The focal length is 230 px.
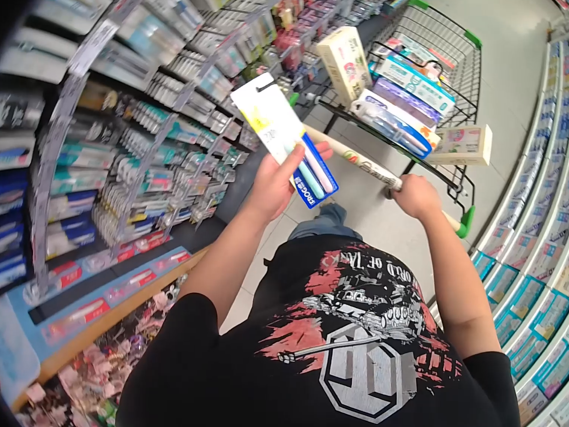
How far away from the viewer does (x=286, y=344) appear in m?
0.193

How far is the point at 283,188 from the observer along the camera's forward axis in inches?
13.62

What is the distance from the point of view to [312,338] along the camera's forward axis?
0.661 ft

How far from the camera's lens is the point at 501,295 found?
74.8 cm

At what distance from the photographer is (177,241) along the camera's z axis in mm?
910

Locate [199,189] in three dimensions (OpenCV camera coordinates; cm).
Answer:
(-37.2, -10.7, 95.1)

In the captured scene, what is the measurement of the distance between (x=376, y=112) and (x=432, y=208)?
0.273 m

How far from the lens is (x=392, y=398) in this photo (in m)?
0.148

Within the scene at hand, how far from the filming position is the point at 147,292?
0.698 metres

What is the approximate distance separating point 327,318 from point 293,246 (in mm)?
359

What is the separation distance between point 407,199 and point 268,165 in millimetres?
284

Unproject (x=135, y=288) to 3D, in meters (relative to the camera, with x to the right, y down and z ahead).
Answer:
(-0.447, 0.208, 0.552)

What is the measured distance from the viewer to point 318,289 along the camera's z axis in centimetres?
31.5

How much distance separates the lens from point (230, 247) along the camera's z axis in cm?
34.4

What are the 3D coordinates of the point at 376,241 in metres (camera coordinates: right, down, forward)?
(0.546, 0.167, 1.294)

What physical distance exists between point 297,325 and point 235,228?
0.601 feet

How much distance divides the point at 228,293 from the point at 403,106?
597 mm

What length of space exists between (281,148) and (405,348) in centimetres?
33.0
